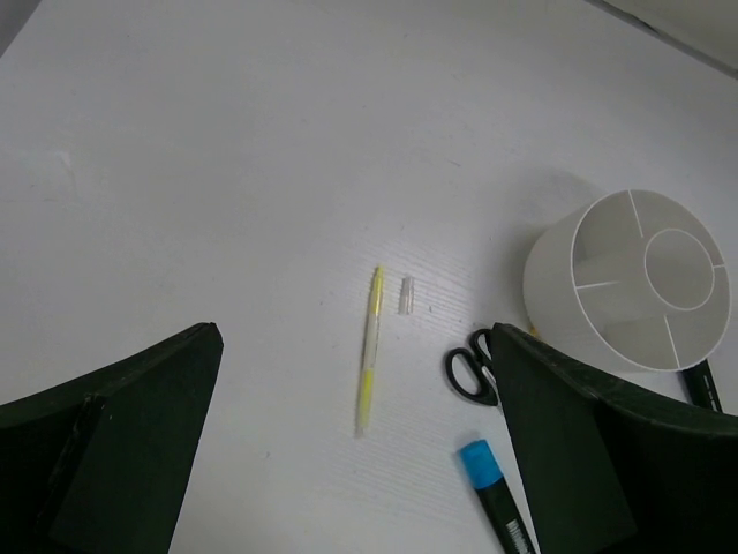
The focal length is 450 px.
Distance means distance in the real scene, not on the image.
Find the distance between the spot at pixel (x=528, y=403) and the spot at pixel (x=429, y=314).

290 mm

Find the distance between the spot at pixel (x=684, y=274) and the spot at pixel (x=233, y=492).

387 mm

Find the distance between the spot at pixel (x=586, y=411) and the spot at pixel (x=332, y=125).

389 mm

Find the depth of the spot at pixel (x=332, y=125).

424 mm

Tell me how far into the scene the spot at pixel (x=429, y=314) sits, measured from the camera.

406 mm

